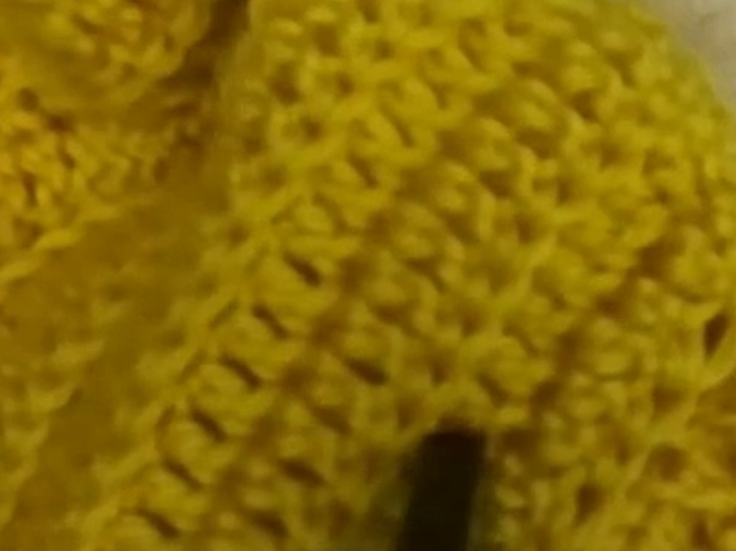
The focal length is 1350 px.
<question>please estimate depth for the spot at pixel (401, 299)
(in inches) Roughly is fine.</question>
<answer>approx. 6 in</answer>
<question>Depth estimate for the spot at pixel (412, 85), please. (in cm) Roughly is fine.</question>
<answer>approx. 16 cm</answer>
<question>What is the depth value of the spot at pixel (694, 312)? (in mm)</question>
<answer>approx. 153 mm</answer>
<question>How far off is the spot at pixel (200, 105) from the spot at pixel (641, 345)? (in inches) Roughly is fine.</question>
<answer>approx. 3 in</answer>
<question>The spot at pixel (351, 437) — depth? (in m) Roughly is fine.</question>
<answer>approx. 0.16 m</answer>
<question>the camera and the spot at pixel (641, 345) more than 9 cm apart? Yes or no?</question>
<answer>yes</answer>
